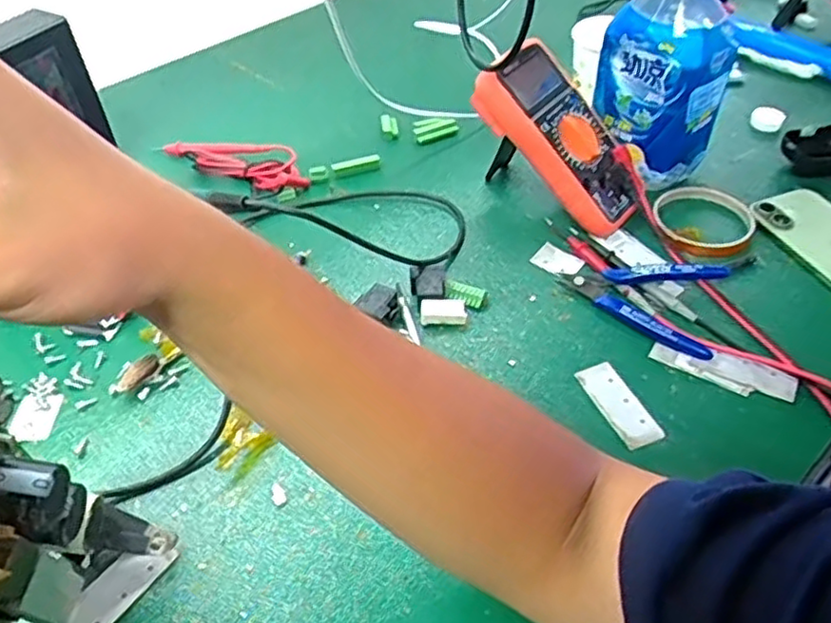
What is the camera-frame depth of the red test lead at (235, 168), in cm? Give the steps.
Opposite edges: (163, 152), (297, 156)
True size across the view ≈ 13.0 cm
Size in the image = √((297 - 163)² + (156 - 152)²) = 134 px
Focal length ≈ 680 px
Depth = focal length · true size / size in the image = 680 · 13.0 / 134 = 66.0 cm
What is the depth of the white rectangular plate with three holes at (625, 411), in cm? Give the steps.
Opposite edges: (589, 367), (650, 444)
True size across the view ≈ 6.7 cm
Size in the image = √((650 - 589)² + (444 - 367)²) = 98 px
Depth = focal length · true size / size in the image = 680 · 6.7 / 98 = 46.5 cm
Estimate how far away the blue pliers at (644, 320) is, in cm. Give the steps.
Opposite edges: (574, 273), (706, 360)
True size across the view ≈ 11.9 cm
Size in the image = √((706 - 574)² + (360 - 273)²) = 158 px
Depth = focal length · true size / size in the image = 680 · 11.9 / 158 = 51.2 cm
